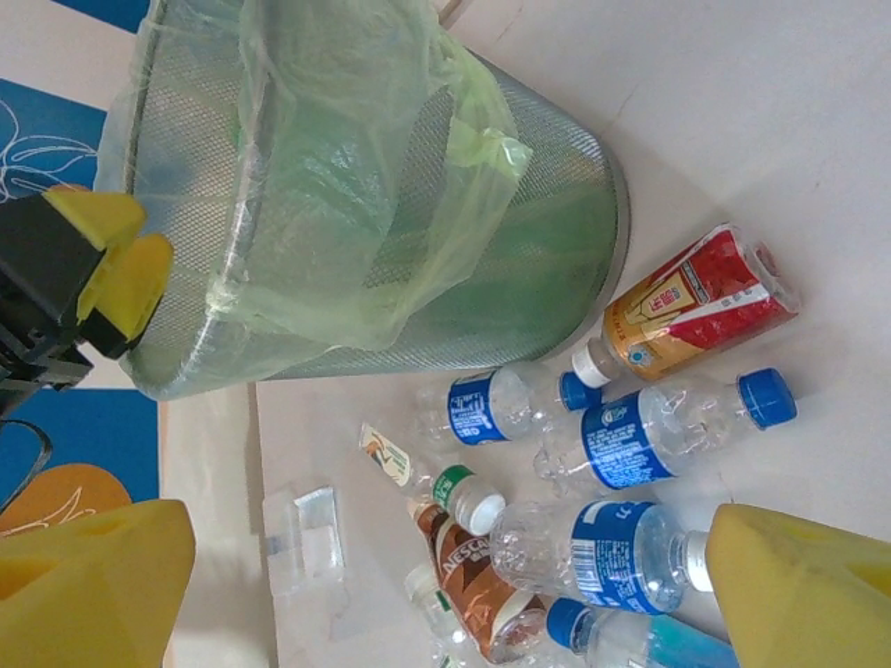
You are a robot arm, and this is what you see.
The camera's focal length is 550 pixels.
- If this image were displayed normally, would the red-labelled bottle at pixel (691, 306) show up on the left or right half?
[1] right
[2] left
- 1
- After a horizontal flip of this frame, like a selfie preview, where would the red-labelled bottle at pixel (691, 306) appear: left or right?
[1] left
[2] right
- 1
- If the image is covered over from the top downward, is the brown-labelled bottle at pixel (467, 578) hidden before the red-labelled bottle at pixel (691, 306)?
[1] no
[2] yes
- 1
